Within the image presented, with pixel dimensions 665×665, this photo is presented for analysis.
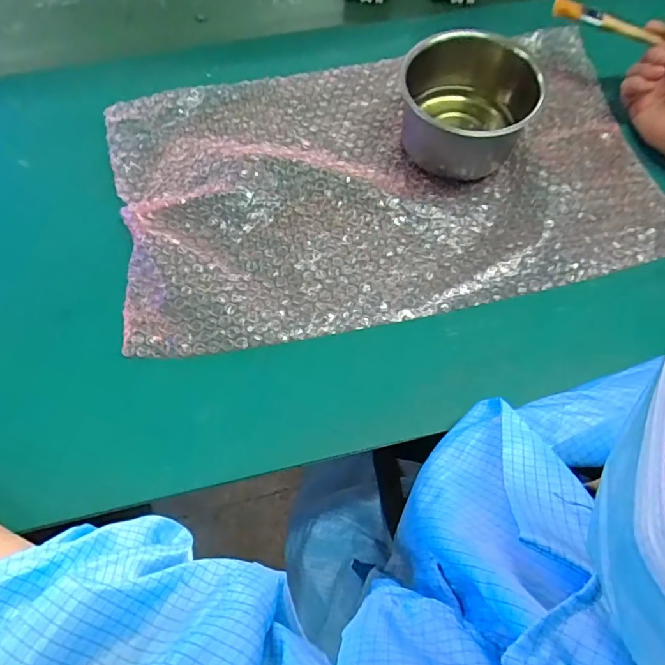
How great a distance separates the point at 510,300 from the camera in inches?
15.66

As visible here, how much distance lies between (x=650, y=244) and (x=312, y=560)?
445 mm

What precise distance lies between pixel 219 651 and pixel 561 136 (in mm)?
504

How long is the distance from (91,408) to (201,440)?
93 mm

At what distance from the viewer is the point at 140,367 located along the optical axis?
1.232 ft

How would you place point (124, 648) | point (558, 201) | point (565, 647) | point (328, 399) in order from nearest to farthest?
point (565, 647), point (124, 648), point (328, 399), point (558, 201)

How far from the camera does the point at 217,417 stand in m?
0.36

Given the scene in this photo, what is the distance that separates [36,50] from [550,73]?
1.842 feet

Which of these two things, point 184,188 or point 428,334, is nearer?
point 428,334

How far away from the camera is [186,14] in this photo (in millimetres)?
544

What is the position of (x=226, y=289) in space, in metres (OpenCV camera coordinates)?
(-0.089, -0.036, 0.392)

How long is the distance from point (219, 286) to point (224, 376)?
7.8cm

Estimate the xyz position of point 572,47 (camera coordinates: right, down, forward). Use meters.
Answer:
(0.269, -0.320, 0.527)

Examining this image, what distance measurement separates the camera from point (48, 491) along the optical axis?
33.9 cm

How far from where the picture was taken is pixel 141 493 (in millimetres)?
338

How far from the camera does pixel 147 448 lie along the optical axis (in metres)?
0.35

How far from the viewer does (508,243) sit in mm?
410

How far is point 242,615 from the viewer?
213 millimetres

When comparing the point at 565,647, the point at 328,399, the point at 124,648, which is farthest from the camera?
the point at 328,399

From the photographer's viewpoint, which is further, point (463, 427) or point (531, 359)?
point (531, 359)

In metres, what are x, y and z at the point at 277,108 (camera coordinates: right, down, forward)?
(-0.056, -0.229, 0.481)

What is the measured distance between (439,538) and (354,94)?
0.44 meters

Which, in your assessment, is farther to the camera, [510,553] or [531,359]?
[531,359]
